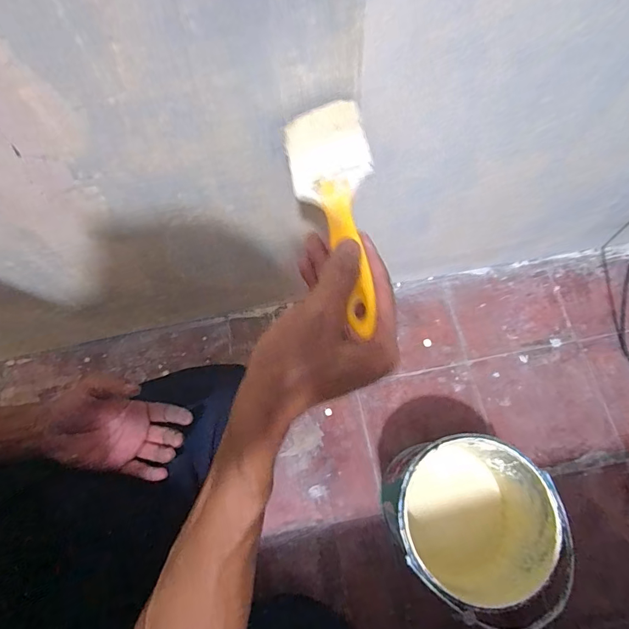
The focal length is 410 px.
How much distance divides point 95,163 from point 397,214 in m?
0.35

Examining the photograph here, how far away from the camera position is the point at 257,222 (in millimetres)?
498

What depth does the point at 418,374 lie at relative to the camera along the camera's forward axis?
2.327ft

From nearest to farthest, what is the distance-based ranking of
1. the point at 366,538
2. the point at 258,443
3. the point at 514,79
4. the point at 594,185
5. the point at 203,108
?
the point at 258,443
the point at 203,108
the point at 514,79
the point at 594,185
the point at 366,538

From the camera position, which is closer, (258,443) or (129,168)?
(258,443)

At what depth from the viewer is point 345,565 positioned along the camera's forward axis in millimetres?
613

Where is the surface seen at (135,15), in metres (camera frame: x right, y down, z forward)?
(-0.114, -0.191, 0.263)

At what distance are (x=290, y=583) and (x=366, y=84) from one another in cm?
64.9

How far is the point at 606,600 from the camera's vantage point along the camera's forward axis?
0.58 meters

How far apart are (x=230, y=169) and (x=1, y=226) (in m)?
0.24

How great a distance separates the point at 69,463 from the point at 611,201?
79.1 cm

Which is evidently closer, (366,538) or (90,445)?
(90,445)

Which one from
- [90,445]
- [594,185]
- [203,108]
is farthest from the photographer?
[594,185]

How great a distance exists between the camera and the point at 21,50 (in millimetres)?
268

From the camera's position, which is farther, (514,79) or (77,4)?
(514,79)

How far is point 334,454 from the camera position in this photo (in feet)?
2.19

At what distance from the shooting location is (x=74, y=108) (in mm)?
315

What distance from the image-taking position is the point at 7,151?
0.34 metres

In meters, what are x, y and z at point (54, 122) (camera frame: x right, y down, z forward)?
(-0.203, -0.150, 0.322)

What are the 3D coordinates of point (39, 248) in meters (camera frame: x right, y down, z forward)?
(-0.308, -0.074, 0.461)

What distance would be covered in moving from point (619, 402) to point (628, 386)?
0.110ft

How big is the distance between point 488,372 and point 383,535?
1.034 feet

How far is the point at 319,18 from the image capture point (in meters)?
0.29
